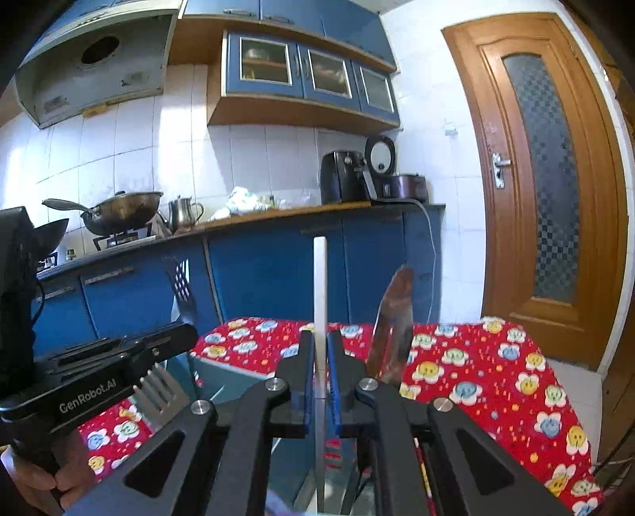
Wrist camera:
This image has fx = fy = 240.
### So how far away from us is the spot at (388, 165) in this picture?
137.7 centimetres

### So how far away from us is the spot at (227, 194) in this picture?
106.9 centimetres

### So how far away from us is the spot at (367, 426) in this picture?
6.6 centimetres

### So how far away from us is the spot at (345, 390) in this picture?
7.7 centimetres

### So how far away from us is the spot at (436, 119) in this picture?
108.0 centimetres

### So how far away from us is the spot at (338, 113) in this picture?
106.4 centimetres

